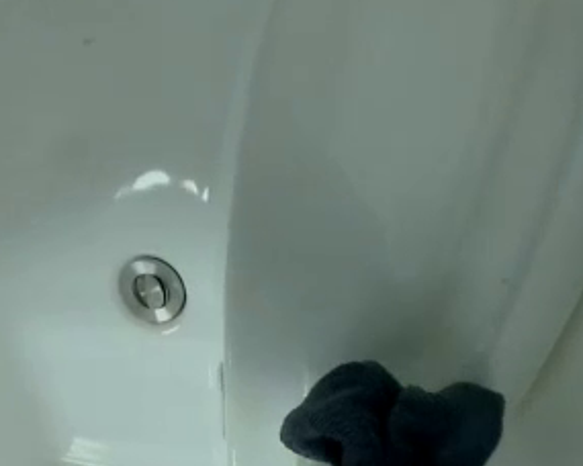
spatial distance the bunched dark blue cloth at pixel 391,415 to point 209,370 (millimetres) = 234
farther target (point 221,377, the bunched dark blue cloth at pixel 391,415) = point 221,377
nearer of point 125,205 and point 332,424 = point 332,424
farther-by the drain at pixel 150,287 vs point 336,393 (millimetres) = 171
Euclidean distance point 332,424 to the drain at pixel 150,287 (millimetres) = 223
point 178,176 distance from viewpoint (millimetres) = 228
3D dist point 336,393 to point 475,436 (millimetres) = 50
